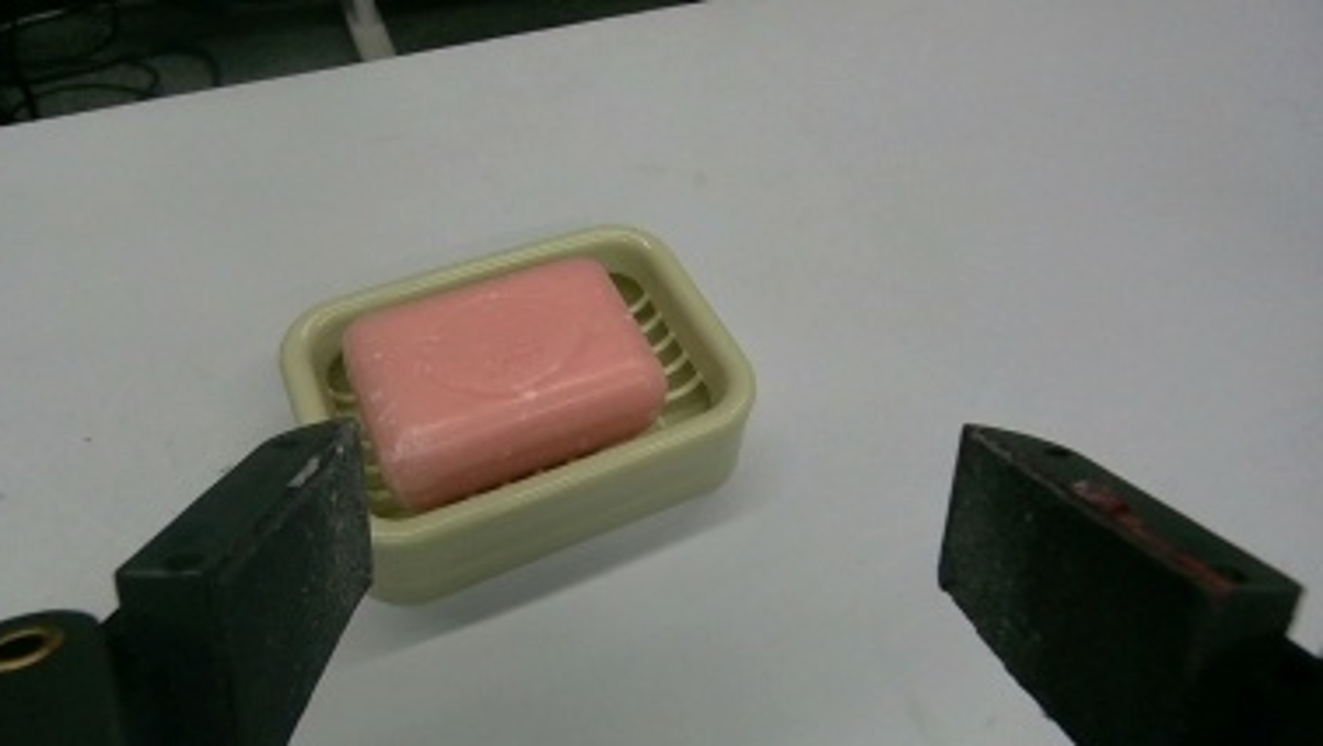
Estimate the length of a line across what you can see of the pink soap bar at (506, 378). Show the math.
Actual size ≈ 5.4 cm
Edges: (476, 286), (538, 472)
Apparent size = sqrt((538 - 476)^2 + (472 - 286)^2) = 196 px
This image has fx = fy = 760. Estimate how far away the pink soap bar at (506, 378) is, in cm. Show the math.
Depth = focal length * actual size / apparent size = 760 * 5.4 / 196 = 20.9 cm
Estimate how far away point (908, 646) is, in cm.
20.8
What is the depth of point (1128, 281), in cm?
29.2
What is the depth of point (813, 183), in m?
0.31
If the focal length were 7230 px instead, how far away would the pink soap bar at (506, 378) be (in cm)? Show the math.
Depth = focal length * actual size / apparent size = 7230 * 5.4 / 196 = 199.2 cm
